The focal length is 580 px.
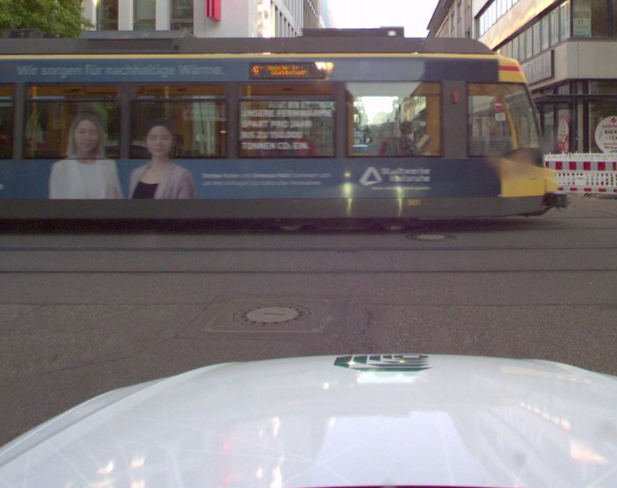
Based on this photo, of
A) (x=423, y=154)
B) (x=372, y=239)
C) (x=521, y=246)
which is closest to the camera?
(x=521, y=246)

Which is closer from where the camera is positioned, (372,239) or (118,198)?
(372,239)

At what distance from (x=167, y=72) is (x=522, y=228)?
21.4ft

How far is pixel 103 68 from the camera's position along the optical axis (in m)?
9.71

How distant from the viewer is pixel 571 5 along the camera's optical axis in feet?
60.7

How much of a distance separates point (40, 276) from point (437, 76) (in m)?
6.29

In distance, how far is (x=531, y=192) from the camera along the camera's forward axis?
9489 mm

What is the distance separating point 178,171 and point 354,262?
3.29 meters

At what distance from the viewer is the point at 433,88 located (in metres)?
11.3

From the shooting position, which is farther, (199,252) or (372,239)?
(372,239)

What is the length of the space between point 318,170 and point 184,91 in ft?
13.1

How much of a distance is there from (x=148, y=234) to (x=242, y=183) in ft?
5.77

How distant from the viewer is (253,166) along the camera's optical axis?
9.68 meters

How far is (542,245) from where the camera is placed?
27.1 ft

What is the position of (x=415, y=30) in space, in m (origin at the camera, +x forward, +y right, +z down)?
(9.39, 1.87, -3.63)

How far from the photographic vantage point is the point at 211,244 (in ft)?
29.6

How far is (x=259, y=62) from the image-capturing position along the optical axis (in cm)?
941

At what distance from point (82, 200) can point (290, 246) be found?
382 centimetres

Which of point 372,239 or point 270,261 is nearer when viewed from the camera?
point 270,261

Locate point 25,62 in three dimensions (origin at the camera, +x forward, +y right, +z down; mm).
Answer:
(9827, -4687, -3025)

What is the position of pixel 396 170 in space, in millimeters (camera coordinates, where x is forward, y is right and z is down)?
(9396, 1493, -1197)

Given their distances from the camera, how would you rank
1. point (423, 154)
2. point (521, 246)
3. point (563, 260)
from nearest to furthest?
point (563, 260) < point (521, 246) < point (423, 154)

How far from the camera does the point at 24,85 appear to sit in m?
9.89
